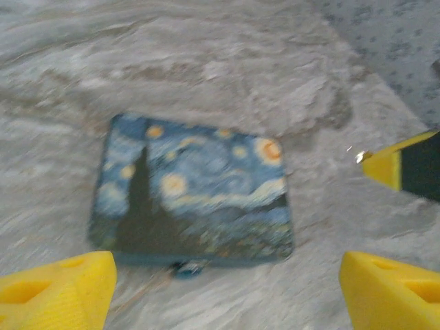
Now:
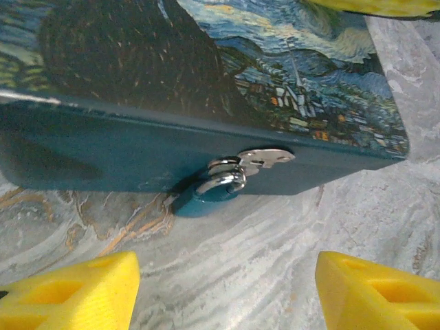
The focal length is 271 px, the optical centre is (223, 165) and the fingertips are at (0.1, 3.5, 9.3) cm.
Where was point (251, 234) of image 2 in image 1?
[216, 291]
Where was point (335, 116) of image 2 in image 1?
[235, 243]
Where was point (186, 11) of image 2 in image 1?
[163, 207]
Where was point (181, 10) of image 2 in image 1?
[162, 207]
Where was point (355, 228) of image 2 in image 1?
[297, 292]
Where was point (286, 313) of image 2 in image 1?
out of view
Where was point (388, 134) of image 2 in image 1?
[275, 247]
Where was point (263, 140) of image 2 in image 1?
[192, 258]
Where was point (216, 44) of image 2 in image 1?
[174, 219]
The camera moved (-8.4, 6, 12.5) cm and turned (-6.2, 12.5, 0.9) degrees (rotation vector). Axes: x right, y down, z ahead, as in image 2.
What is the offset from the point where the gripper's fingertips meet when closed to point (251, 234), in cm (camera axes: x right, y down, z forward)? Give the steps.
In image 1: (216, 291)
Lens distortion: small
Corrected for the turn = (216, 291) rotated by (6.2, -12.5, -0.9) degrees = (159, 260)
Parallax in x = 159 - 251 = -92 px
Pixels from centre = 159 - 223 = -64 px
Depth = (focal length · move right - pixels from centre · move ahead) / parallax = (271 · (-8.4) - (-64) · 12.5) / (-92) = (-2276.4 - (-800)) / (-92) = -1476.4 / (-92) = 16.0 cm
Right of the camera = (x - centre x) · depth / focal length = (251 - 223) · 16.0 / 271 = 1.7 cm
Down from the camera = (y - centre y) · depth / focal length = (234 - 165) · 16.0 / 271 = 4.1 cm
Offset = (right, down, depth) - fingertips = (1.7, 4.1, 16.0) - (0.1, 3.5, 9.3) = (1.6, 0.6, 6.7) cm
Between the fingers? no
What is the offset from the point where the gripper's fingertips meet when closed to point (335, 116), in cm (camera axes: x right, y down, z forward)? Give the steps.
In image 1: (235, 243)
Lens distortion: small
Corrected for the turn = (235, 243) rotated by (6.2, -12.5, -0.9) degrees = (177, 213)
Parallax in x = 177 - 335 = -158 px
Pixels from centre = 177 - 223 = -46 px
Depth = (focal length · move right - pixels from centre · move ahead) / parallax = (271 · (-8.4) - (-46) · 12.5) / (-158) = (-2276.4 - (-575)) / (-158) = -1701.4 / (-158) = 10.8 cm
Right of the camera = (x - centre x) · depth / focal length = (335 - 223) · 10.8 / 271 = 4.5 cm
Down from the camera = (y - centre y) · depth / focal length = (116 - 165) · 10.8 / 271 = -2.0 cm
Offset = (right, down, depth) - fingertips = (4.5, -2.0, 10.8) - (0.1, 3.5, 9.3) = (4.4, -5.5, 1.5) cm
Between the fingers? no
